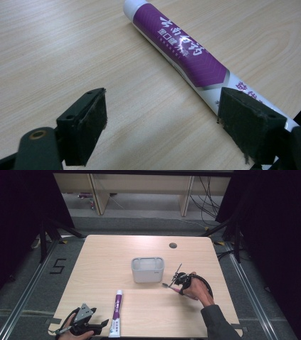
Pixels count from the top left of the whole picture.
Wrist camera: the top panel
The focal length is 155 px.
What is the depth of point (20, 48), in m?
0.17
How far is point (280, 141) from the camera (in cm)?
6.1
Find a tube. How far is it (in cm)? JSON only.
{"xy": [177, 45], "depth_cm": 13.8}
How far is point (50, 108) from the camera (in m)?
0.13
